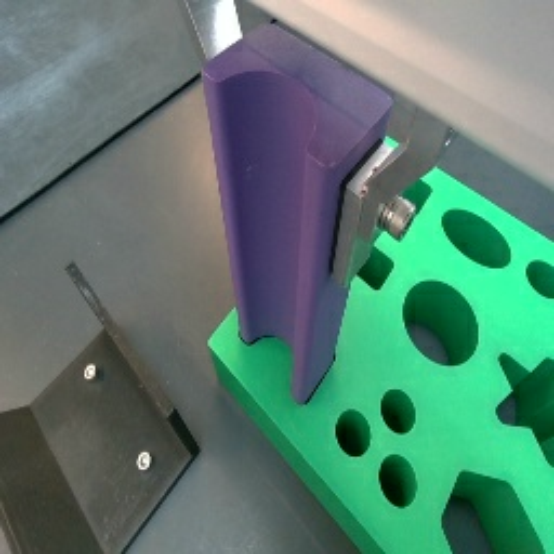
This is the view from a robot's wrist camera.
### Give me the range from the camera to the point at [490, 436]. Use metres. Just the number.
0.208

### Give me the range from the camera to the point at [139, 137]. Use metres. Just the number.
0.412

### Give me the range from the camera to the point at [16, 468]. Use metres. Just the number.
0.227

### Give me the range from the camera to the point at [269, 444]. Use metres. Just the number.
0.256

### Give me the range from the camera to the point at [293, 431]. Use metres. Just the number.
0.212

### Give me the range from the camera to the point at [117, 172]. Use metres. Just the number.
0.386

